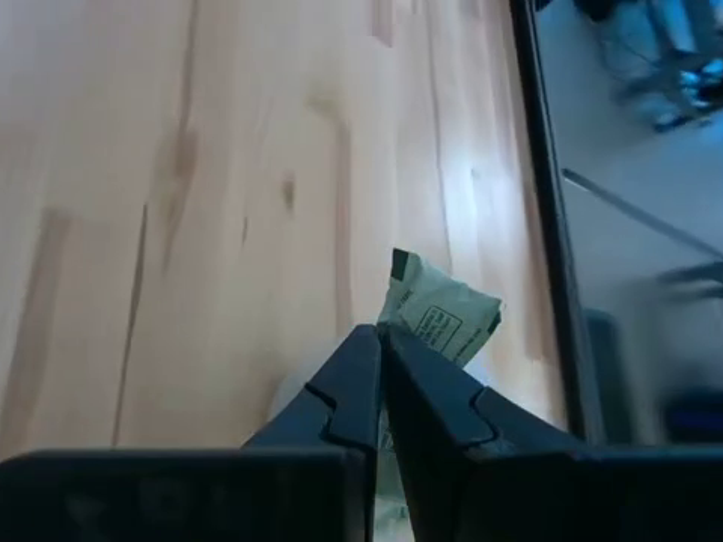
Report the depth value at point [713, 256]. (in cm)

I'd estimate 332.3 cm.

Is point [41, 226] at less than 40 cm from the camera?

yes

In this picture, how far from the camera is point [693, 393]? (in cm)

Point [693, 393] sits about 244.2 cm away.

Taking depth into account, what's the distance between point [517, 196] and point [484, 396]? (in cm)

42.6 cm or so.

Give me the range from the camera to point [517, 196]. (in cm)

The camera is 46.9 cm from point [517, 196].

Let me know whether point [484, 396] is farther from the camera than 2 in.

yes

